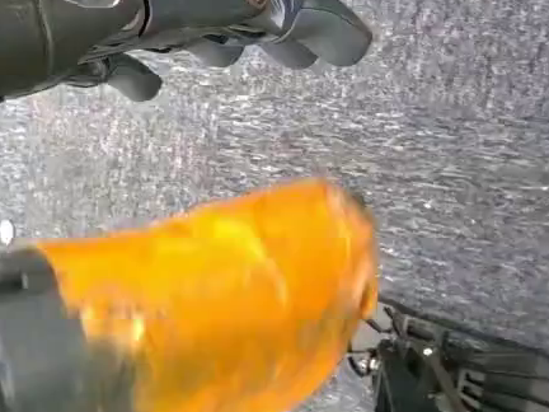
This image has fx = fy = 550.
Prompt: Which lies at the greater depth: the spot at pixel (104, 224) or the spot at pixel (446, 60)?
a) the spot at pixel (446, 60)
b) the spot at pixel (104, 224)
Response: b) the spot at pixel (104, 224)

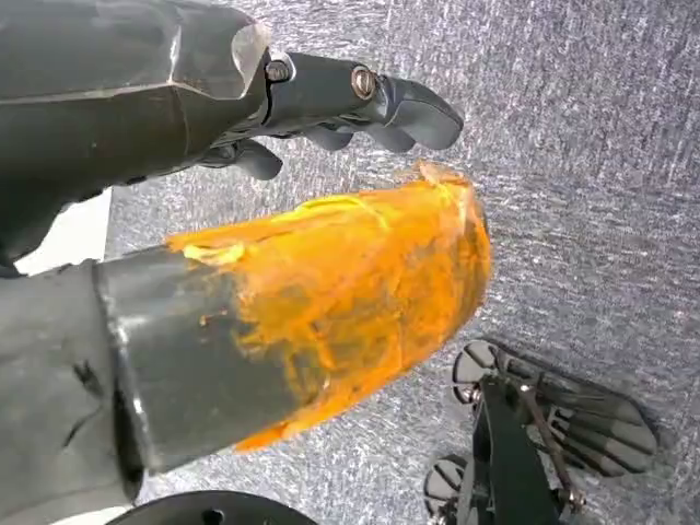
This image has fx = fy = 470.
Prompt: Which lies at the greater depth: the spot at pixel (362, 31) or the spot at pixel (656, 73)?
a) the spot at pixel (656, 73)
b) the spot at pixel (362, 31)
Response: b) the spot at pixel (362, 31)

